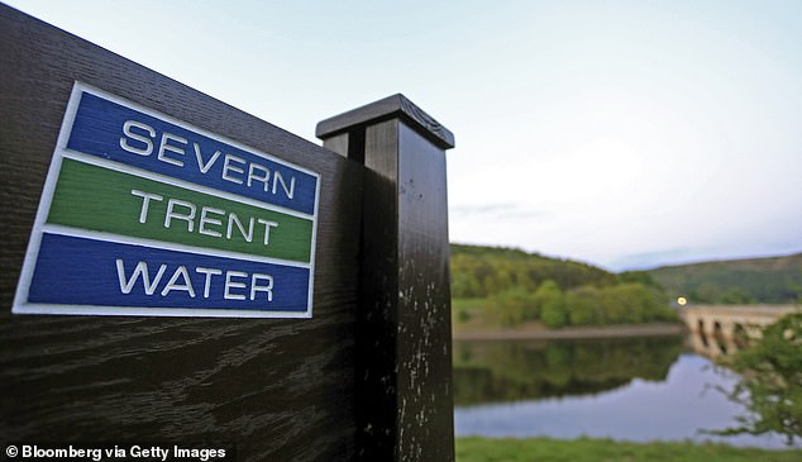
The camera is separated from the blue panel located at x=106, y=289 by 19.3 in.
